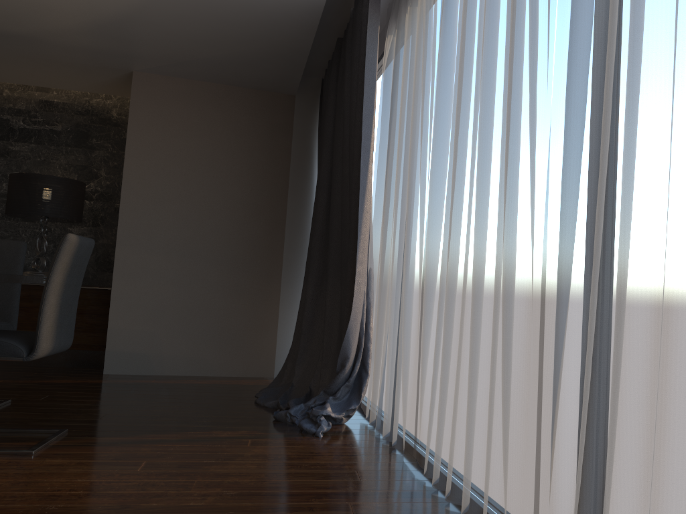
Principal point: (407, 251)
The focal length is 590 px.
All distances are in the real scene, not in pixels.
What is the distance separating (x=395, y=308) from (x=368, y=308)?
1.69ft

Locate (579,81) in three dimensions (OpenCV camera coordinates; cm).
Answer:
(45, -45, 156)

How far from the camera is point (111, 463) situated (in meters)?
2.47

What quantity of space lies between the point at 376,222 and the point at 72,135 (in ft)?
12.4

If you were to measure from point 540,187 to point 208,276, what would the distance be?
384 cm

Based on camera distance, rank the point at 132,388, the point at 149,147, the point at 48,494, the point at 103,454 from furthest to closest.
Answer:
the point at 149,147, the point at 132,388, the point at 103,454, the point at 48,494

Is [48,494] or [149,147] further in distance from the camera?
[149,147]

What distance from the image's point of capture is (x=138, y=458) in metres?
2.57

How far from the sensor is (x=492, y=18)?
2174 millimetres

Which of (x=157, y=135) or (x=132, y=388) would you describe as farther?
(x=157, y=135)

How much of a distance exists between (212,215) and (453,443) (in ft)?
11.5

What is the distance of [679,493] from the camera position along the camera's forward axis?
1.17 metres

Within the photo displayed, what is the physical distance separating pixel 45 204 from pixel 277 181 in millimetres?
1964

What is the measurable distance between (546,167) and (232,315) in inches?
153

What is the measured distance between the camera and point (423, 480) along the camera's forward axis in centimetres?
251

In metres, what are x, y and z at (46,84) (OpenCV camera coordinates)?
(-3.31, -1.53, 5.41)

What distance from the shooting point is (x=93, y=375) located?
4642mm

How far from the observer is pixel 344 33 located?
437 cm

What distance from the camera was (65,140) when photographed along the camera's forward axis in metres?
5.66

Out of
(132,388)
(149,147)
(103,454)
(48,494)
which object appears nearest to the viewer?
(48,494)

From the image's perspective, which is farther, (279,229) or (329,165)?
(279,229)

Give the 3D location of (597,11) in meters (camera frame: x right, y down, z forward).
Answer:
(0.50, -0.64, 1.56)

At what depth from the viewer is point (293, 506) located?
83.1 inches
